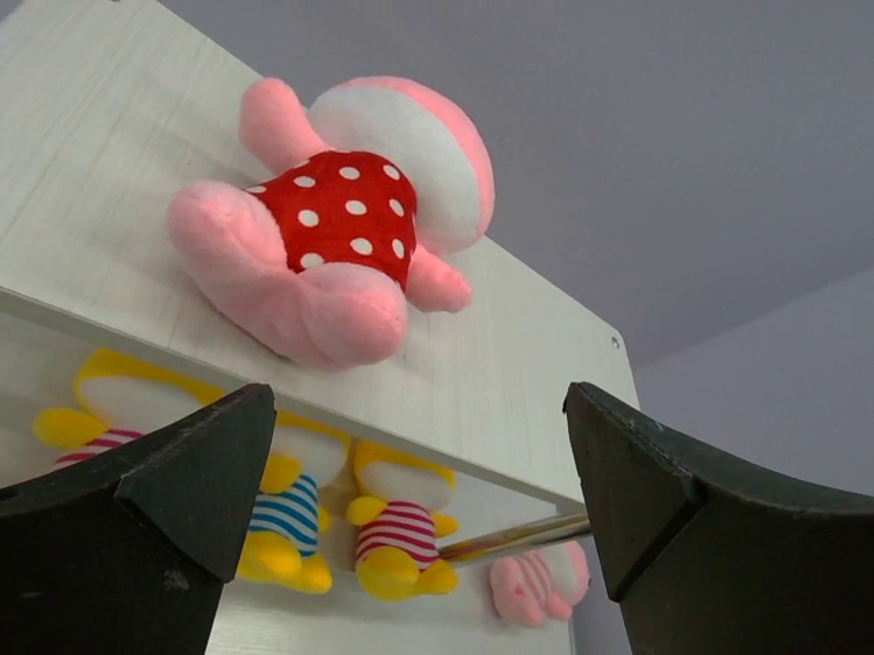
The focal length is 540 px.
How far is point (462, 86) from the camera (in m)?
0.555
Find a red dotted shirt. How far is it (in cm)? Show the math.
Location: (344, 205)
Edge pixels: (260, 200), (413, 225)
Size in pixels = √((413 − 260)² + (225 − 200)²) = 155 px
Real size ≈ 6.4 cm
Distance = focal length × real size ÷ size in pixels = 540 × 6.4 ÷ 155 = 22.3 cm
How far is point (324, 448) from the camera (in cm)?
47.6
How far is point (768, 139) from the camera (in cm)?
60.3
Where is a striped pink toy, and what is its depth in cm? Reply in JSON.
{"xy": [538, 586], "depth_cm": 71.5}
